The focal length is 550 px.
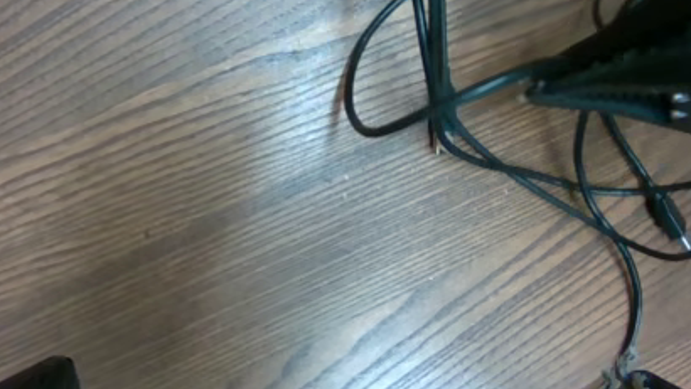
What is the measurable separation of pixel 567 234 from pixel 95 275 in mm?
276

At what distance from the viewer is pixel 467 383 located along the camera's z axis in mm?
338

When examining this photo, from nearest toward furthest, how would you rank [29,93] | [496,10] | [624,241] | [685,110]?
1. [685,110]
2. [29,93]
3. [496,10]
4. [624,241]

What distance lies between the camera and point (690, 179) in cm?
34.9

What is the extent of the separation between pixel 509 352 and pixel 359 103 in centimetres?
18.1

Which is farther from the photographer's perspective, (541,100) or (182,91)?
(182,91)

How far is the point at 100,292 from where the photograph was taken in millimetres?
294

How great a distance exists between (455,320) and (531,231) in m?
0.072

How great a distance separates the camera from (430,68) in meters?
0.310

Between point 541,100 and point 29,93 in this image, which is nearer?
point 541,100

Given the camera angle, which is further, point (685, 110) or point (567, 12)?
point (567, 12)

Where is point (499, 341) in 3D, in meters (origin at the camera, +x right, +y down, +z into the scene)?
(0.096, 0.091, 0.339)

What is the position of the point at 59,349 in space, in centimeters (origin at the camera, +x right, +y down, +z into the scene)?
(-15.3, 8.3, 29.4)

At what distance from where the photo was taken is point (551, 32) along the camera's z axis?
1.052 ft

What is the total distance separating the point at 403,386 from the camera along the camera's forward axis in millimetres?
331

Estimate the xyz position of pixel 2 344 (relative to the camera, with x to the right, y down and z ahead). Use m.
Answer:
(-0.180, 0.079, 0.289)

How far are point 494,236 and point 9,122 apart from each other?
0.892ft

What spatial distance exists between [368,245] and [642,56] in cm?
16.9

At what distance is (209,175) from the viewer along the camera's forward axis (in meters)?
0.297

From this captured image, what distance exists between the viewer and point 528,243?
1.096 feet

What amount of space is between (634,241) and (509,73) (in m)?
0.140

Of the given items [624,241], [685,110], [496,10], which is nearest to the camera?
[685,110]

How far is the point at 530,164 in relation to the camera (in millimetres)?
328
